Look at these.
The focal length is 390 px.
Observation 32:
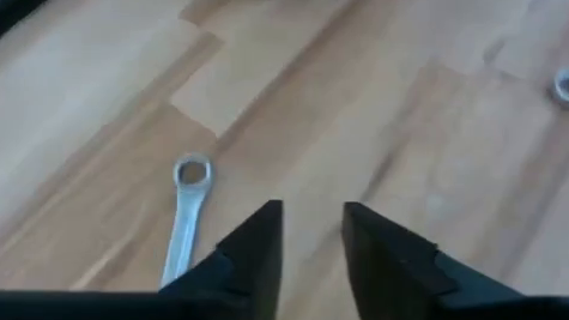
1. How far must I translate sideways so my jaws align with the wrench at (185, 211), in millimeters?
left: 56 millimeters
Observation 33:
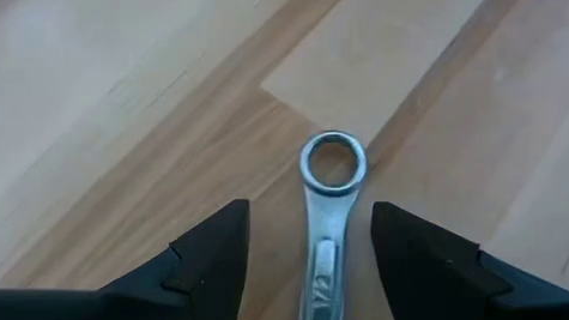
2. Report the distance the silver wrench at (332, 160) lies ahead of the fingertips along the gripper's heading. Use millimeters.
17 millimeters
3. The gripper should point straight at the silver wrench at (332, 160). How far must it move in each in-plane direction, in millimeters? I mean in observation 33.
right: 7 millimeters and up: 11 millimeters
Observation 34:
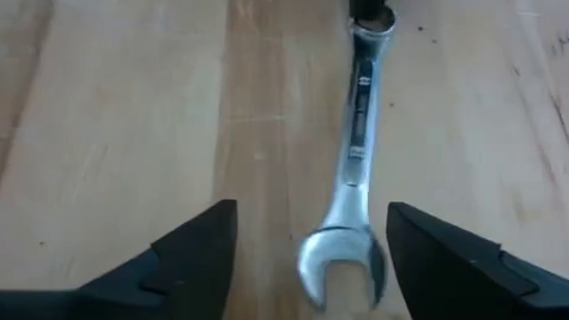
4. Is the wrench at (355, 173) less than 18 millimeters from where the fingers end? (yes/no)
no
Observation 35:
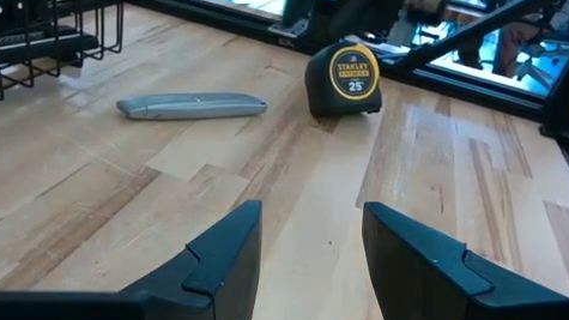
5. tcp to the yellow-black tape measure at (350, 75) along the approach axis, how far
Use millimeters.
338 millimeters
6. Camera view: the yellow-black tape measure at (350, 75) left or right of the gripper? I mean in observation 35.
right
